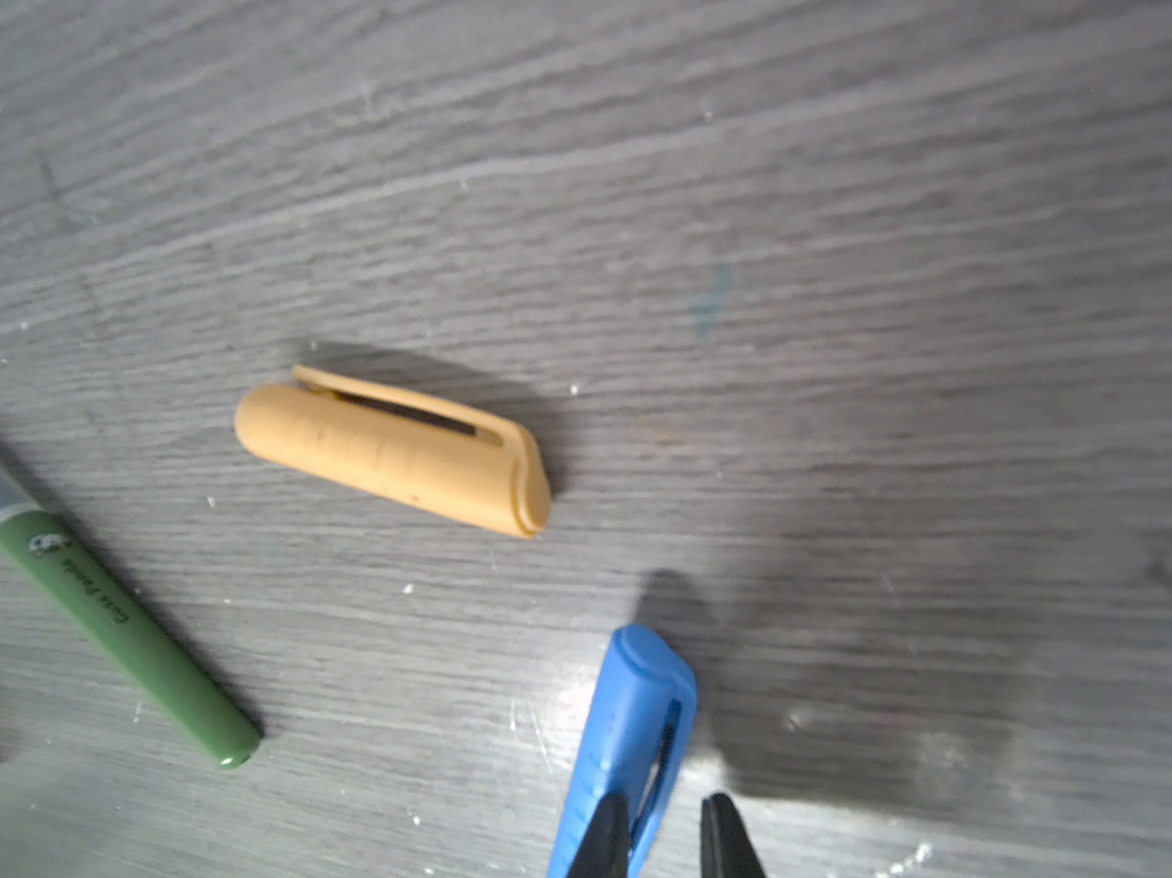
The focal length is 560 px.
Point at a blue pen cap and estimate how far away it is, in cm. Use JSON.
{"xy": [645, 697], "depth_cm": 8.8}
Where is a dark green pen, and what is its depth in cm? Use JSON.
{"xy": [30, 533], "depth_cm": 13.9}
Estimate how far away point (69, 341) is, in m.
0.127
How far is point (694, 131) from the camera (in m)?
0.075
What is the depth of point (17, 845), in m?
0.220
